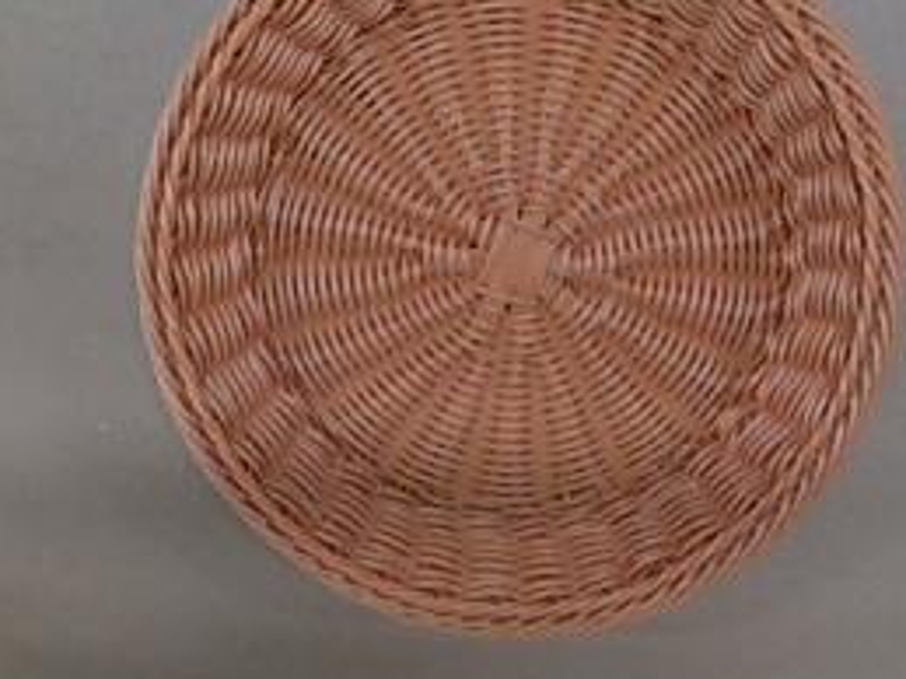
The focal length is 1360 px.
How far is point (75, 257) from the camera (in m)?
0.572
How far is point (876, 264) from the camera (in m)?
0.514
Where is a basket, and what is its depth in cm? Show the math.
Location: (526, 201)
Endpoints: (184, 81), (860, 419)
Size in the image = √((860 - 184)² + (419 - 81)²) = 756 px
True size ≈ 28.7 cm
Distance from the camera = focal length · true size / size in the image = 1360 · 28.7 / 756 = 51.6 cm
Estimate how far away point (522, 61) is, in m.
0.543
